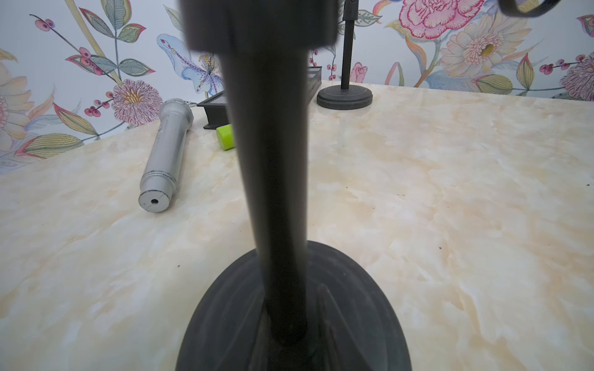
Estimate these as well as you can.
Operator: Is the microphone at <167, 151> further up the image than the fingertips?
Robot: yes
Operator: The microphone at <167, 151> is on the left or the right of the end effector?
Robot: left
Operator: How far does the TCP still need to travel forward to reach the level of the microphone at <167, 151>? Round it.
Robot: about 0.17 meters
